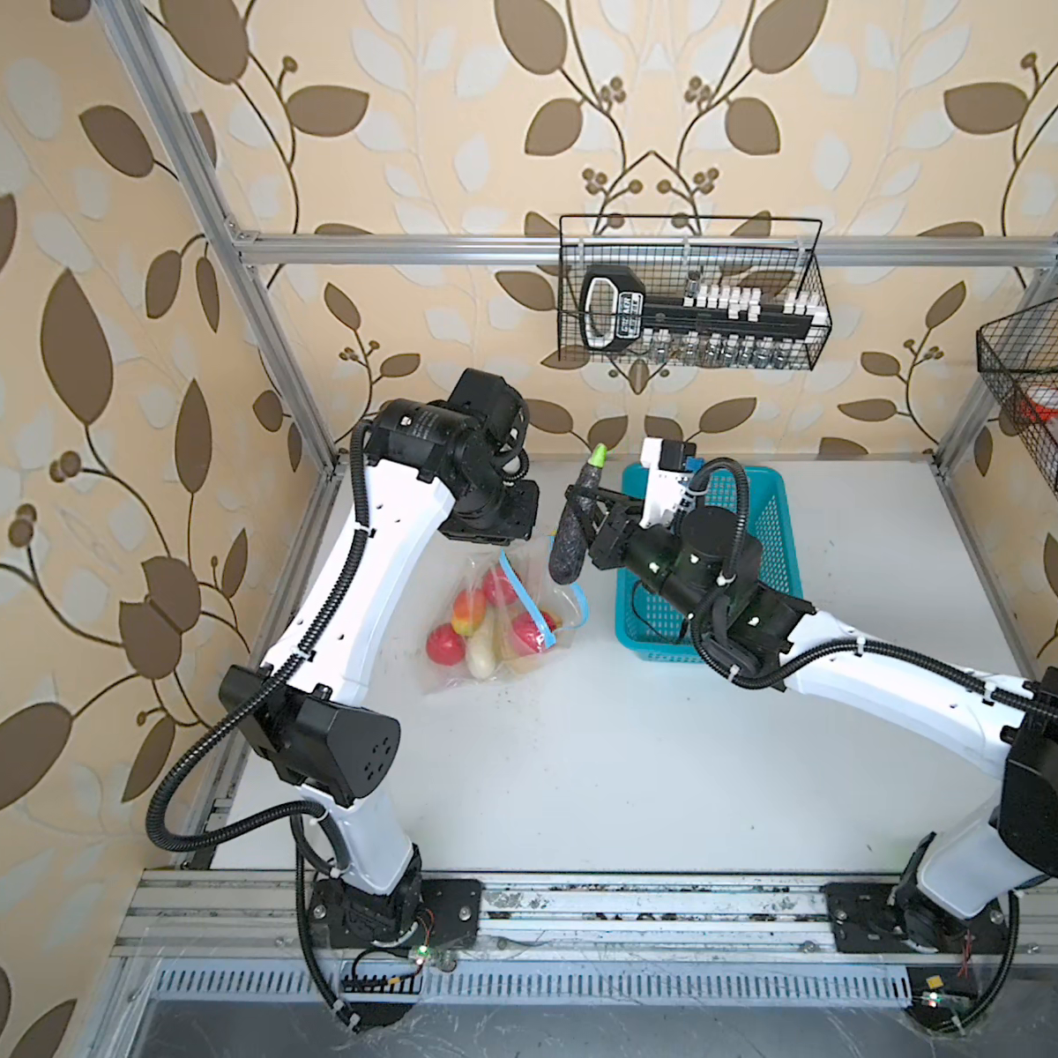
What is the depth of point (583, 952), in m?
0.730
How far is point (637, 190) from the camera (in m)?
0.886
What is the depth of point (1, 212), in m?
0.606
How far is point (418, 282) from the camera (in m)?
0.996
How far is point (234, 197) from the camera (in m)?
0.900
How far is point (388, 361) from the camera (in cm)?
109.6
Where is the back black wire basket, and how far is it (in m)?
(682, 290), 0.812 m
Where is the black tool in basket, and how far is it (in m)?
(613, 300), 0.836 m
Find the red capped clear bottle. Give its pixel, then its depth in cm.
(1042, 405), 82.0 cm
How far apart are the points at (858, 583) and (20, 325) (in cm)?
111.3
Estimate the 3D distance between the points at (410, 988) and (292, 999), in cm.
12.4
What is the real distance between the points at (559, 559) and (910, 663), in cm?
36.2
